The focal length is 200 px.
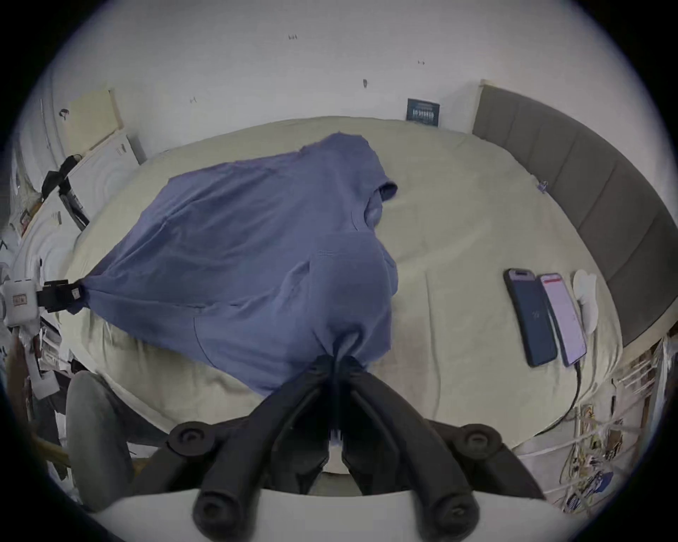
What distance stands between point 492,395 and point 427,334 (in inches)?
4.39

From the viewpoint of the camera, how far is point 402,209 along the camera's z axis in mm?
310

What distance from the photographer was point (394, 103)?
75.5cm

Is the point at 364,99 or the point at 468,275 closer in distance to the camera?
the point at 468,275

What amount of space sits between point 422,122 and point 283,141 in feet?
2.52

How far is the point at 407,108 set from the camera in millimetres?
766

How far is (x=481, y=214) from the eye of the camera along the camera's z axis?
0.998ft

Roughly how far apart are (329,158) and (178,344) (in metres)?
0.42

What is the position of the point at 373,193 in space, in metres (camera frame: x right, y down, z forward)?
(0.054, -0.124, 0.303)

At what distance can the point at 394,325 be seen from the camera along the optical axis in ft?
0.68

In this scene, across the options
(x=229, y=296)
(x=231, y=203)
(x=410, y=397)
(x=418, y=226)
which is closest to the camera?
(x=410, y=397)

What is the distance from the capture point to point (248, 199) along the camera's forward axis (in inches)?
12.95

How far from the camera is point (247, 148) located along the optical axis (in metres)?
0.53

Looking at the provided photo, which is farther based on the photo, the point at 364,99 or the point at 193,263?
the point at 364,99

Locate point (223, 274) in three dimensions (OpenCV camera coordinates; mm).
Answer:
(-154, 4, 239)

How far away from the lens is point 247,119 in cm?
81.5

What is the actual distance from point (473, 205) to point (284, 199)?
13.88 inches

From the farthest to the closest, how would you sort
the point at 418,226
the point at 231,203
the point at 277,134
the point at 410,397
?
the point at 277,134
the point at 231,203
the point at 418,226
the point at 410,397

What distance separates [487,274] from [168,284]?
46.0cm

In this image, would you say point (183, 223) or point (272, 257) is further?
point (183, 223)

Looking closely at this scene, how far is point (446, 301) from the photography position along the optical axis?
22.1cm

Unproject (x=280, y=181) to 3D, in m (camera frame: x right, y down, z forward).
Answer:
(-0.116, -0.177, 0.357)

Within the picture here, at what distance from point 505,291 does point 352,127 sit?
0.72 metres
